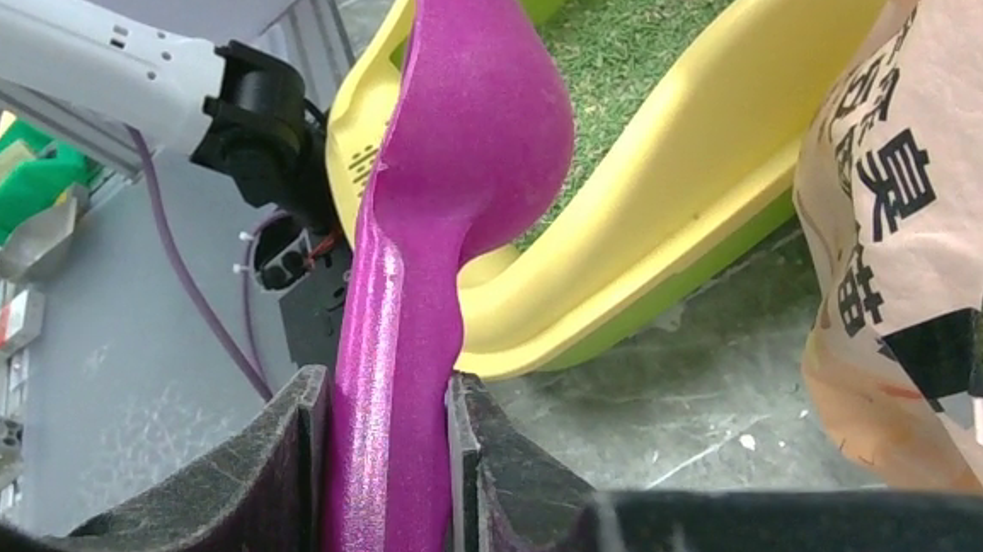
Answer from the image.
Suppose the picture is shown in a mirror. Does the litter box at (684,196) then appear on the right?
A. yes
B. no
B.
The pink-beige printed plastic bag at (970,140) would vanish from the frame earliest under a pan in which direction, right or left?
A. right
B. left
B.
